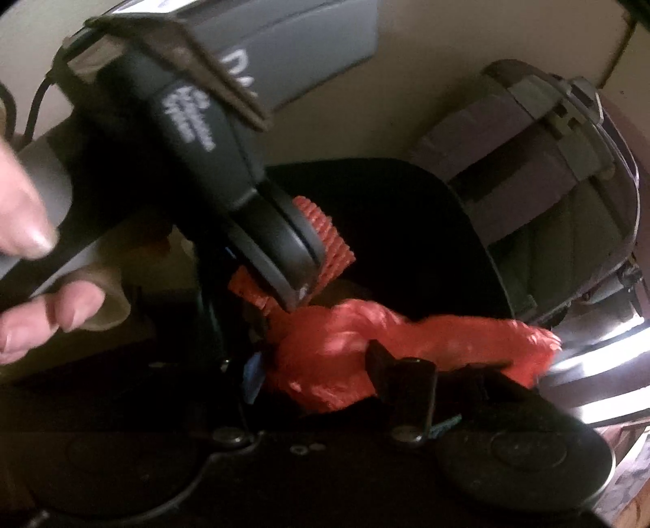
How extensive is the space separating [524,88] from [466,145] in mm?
106

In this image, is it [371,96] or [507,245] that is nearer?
[507,245]

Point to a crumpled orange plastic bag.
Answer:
(336, 345)

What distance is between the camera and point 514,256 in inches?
11.67

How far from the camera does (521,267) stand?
0.957 ft

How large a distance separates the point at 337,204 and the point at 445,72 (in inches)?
10.79

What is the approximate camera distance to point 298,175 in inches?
10.25

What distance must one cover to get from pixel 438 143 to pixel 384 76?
124mm

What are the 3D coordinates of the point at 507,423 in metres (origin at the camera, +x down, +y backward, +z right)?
(0.035, -0.055, 0.046)

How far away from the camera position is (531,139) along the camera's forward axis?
243 millimetres

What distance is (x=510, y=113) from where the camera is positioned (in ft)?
0.815

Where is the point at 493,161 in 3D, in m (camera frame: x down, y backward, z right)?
(-0.132, -0.289, 0.207)

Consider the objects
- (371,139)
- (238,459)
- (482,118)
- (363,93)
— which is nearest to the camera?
(238,459)

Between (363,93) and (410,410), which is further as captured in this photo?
(363,93)

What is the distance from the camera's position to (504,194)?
281mm

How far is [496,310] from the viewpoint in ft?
0.708

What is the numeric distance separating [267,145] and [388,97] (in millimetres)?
199

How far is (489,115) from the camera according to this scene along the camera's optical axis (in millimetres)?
268
